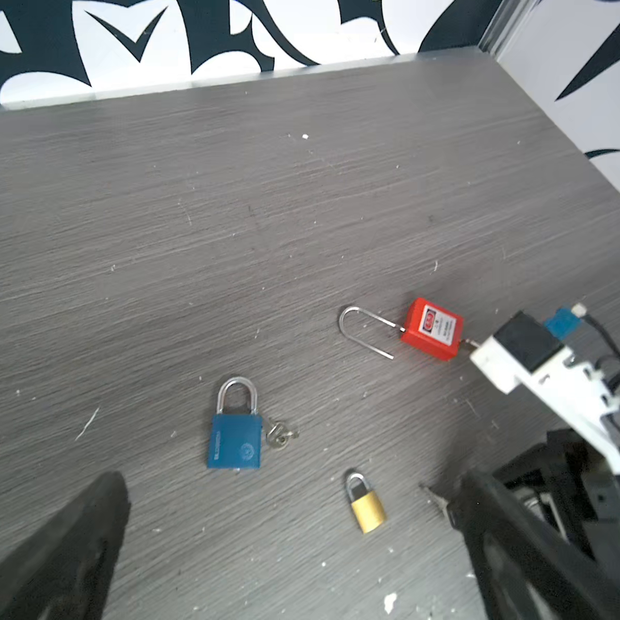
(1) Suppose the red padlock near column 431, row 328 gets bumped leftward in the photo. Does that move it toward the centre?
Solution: Yes.
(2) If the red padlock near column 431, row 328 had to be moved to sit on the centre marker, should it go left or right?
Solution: Left.
